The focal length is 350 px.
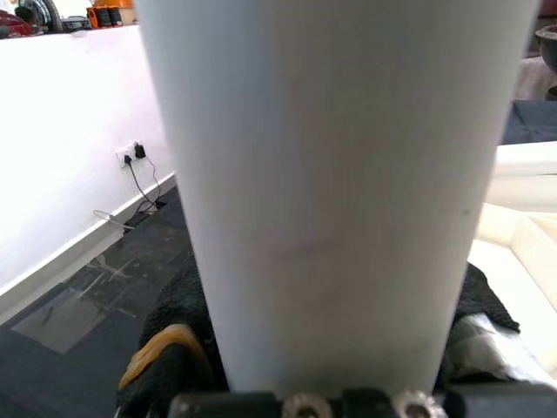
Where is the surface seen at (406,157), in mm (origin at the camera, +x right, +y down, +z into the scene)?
(17, -6, 47)

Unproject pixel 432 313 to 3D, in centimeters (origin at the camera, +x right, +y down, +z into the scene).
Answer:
(2.8, 1.9, 6.3)

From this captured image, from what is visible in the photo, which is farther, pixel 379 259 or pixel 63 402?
pixel 63 402

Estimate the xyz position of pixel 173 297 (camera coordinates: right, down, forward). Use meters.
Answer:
(-0.021, 0.019, 0.072)

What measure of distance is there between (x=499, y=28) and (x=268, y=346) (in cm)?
6.0

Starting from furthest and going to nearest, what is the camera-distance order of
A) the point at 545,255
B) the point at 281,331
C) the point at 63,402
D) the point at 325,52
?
1. the point at 545,255
2. the point at 63,402
3. the point at 281,331
4. the point at 325,52

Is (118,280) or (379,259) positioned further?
(118,280)

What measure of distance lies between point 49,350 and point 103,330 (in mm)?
31

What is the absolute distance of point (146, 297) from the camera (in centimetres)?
25.5

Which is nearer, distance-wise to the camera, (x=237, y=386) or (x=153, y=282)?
(x=237, y=386)

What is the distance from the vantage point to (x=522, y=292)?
9.32 inches

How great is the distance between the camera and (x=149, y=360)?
6.8cm

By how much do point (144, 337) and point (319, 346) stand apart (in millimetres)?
35

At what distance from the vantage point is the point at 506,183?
330 millimetres

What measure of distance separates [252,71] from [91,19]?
5.232 ft

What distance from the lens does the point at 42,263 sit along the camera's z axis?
130.4 centimetres

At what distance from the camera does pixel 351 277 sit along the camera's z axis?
0.183ft

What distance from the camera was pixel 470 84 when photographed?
0.045m

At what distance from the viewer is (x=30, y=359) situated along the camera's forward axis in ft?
0.701

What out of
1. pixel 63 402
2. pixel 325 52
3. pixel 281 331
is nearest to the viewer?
pixel 325 52

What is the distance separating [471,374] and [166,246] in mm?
275

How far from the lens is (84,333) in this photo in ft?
0.751

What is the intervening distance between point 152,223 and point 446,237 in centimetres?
32.2
